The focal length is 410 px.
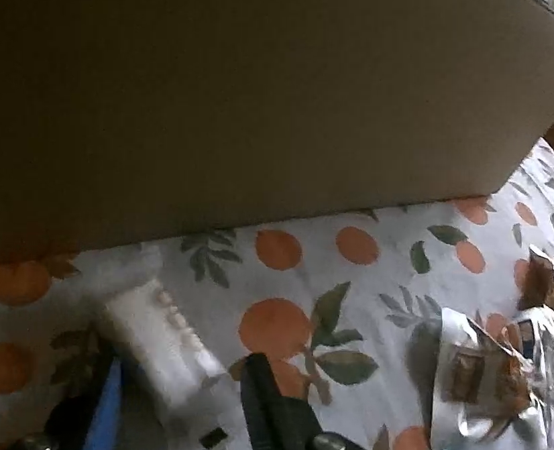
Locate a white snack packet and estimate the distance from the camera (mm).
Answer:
[165,353], 109 mm

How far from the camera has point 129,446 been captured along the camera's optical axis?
106 millimetres

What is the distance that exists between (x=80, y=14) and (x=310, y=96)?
2.78 inches

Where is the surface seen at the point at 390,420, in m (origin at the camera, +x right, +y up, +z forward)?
(0.045, -0.069, 0.136)

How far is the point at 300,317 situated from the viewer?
153 mm

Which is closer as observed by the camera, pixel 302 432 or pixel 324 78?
pixel 302 432

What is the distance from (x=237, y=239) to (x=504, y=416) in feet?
0.461

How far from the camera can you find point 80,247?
0.458 ft

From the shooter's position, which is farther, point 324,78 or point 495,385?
point 495,385

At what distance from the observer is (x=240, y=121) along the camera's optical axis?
120 mm

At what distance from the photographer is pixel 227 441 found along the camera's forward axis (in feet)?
0.377

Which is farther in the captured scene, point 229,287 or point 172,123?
point 229,287

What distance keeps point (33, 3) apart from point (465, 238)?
0.218 metres

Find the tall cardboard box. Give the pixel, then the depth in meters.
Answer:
(189, 84), 0.102 meters

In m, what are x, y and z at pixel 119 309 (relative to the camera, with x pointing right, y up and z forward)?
(-0.047, -0.026, 0.116)

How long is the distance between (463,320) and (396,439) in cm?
6.1

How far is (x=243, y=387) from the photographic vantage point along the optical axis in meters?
0.109

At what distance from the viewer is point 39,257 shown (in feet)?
0.441

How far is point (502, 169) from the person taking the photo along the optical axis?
0.221 metres
